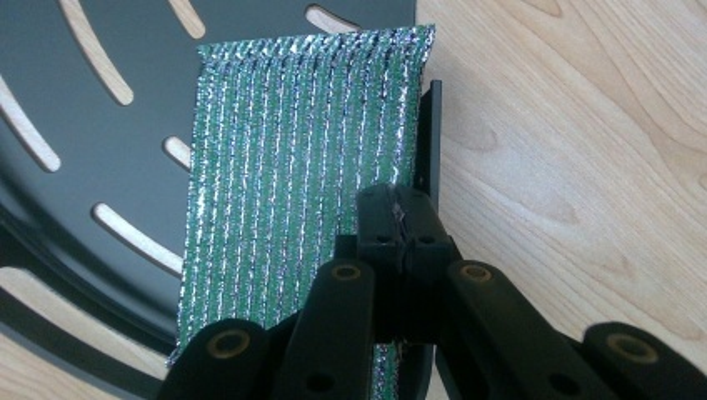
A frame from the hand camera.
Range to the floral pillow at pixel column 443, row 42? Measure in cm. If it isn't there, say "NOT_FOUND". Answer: NOT_FOUND
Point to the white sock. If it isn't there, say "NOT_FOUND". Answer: NOT_FOUND
Estimate the distance from the camera to the spot at pixel column 34, row 170. Measure in cm. Answer: 14.8
Find the tray and give the pixel. If it isn't there, say "NOT_FOUND". Answer: column 99, row 142
